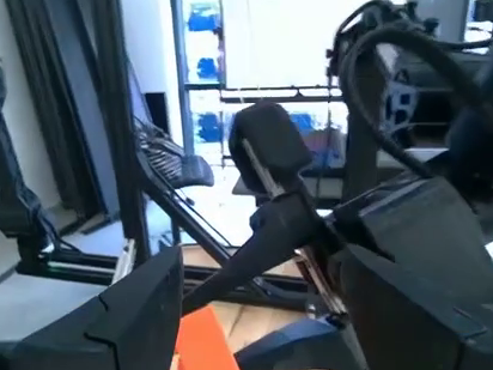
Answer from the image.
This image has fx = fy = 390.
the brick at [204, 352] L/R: left
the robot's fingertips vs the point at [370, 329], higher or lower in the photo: higher
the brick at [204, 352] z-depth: 6 inches
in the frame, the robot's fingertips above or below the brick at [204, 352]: above
